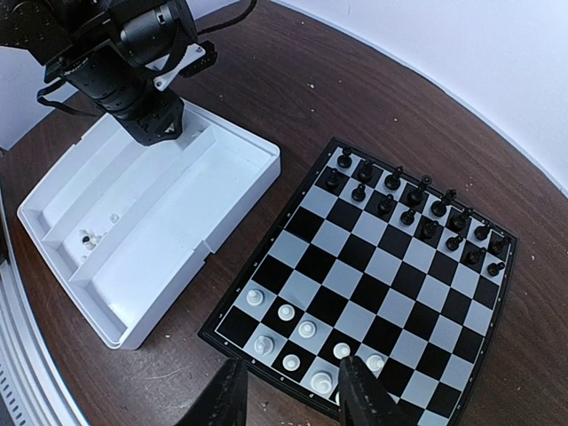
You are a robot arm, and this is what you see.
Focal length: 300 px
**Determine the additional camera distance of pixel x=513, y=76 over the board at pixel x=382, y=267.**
How much farther pixel x=513, y=76 is than the board at pixel x=382, y=267 from the camera: 5.1 centimetres.

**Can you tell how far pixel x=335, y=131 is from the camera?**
The range from the camera to pixel x=335, y=131 is 40.0 centimetres.

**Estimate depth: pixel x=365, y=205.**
The distance from the camera to pixel x=365, y=205 comes out to 33.0 centimetres.

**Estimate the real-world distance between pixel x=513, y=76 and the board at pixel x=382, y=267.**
Measured in 3D, the distance from pixel x=513, y=76 to the board at pixel x=382, y=267 is 37.5 centimetres.

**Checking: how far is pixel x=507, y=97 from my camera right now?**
The depth of pixel x=507, y=97 is 37.8 centimetres.

